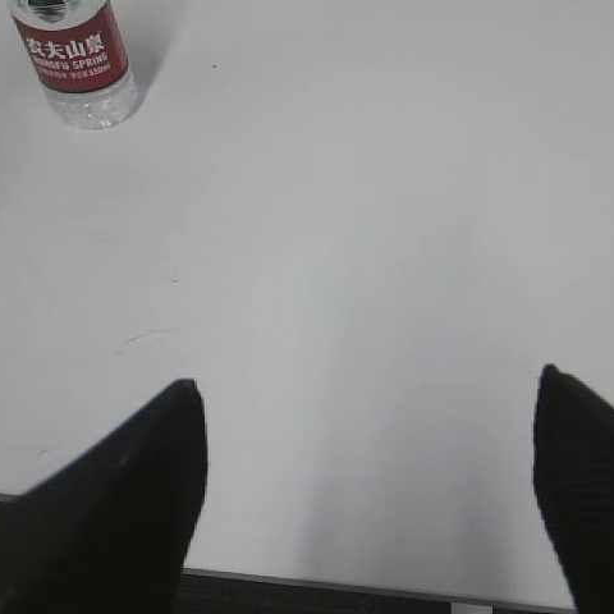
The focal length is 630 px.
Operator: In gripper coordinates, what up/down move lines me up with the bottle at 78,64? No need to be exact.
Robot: 0.03 metres up
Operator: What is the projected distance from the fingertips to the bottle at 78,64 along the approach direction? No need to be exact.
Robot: 0.34 metres
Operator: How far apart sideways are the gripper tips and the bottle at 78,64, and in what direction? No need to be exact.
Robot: 0.18 metres left
